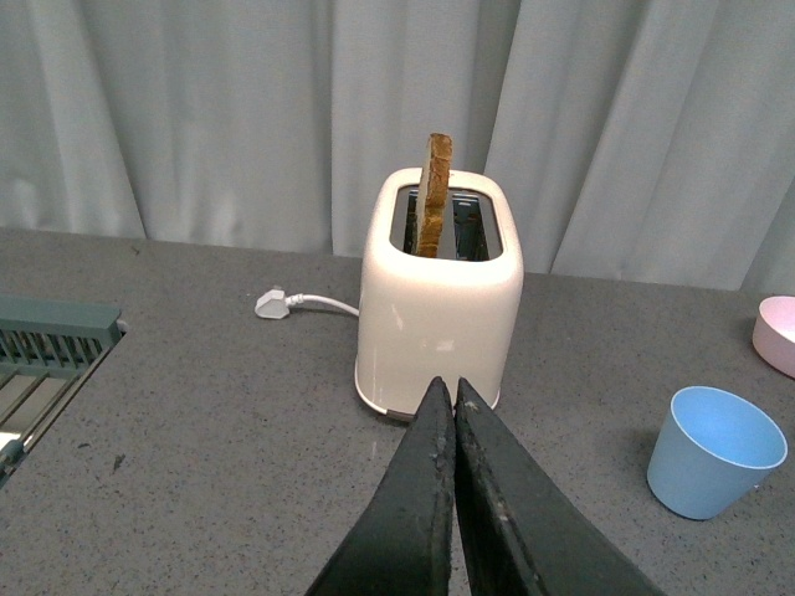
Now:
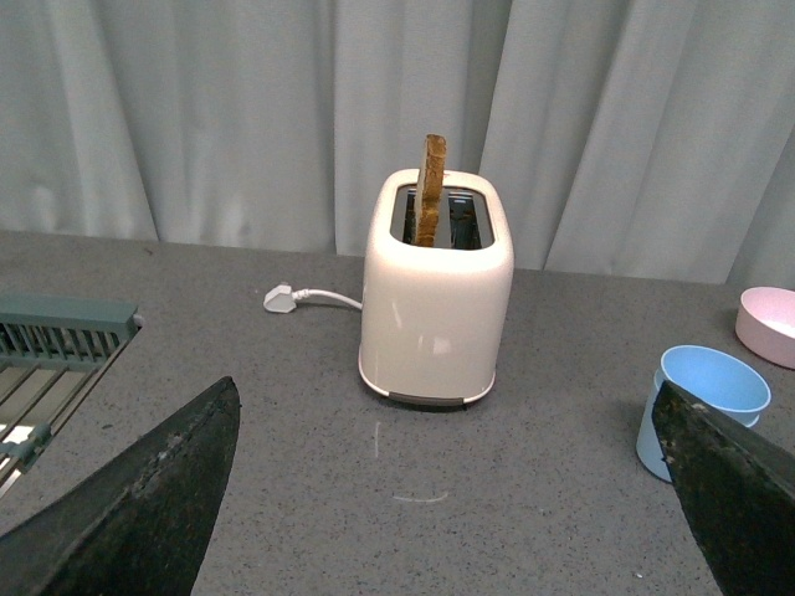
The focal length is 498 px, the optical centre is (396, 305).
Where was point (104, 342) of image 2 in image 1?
[87, 347]
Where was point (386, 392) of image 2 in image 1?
[384, 410]
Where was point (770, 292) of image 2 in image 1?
[791, 302]
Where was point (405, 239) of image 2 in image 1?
[406, 245]
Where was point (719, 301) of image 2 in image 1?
[734, 309]
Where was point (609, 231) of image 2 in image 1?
[620, 234]
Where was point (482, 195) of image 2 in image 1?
[489, 198]
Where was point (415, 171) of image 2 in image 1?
[417, 171]
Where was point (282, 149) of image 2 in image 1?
[276, 144]
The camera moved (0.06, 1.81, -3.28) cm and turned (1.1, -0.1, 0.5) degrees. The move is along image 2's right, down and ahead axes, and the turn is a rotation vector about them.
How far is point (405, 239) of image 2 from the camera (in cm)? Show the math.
Match in image 1: (406, 245)
Lens distortion: small
Corrected for the turn = (406, 245) rotated by (-1.1, 0.1, -0.5) degrees = (406, 255)
Shift in y = 255 − 239 = 16 px
Pixels from centre = 255 − 305 = -50 px
Depth = (focal length × move down − pixels from centre × move ahead) / shift = (498 × 1.81 − (-50) × (-3.28)) / 16 = (901.38 − 164) / 16 = 737.38 / 16 = 46.1 cm
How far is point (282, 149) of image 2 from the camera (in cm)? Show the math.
Match in image 1: (276, 144)
Lens distortion: small
Corrected for the turn = (276, 144) rotated by (-1.1, 0.1, -0.5) degrees = (276, 156)
Shift in y = 156 − 149 = 7 px, too small to triangulate
Estimated depth ≈ 65.4 cm
